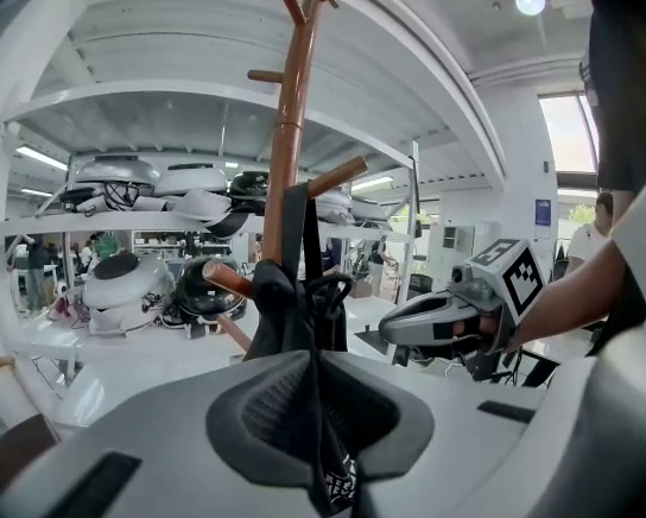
[INFO] camera depth of pixel (184, 368) (centimetres): 40.3
[INFO] pixel (369, 231) camera distance (centimetres): 80.0
[INFO] pixel (457, 343) depth estimate (centimetres): 16.9
[INFO] pixel (278, 187) depth (centimetres): 18.3
[INFO] pixel (314, 164) camera range (centimetres): 117.1
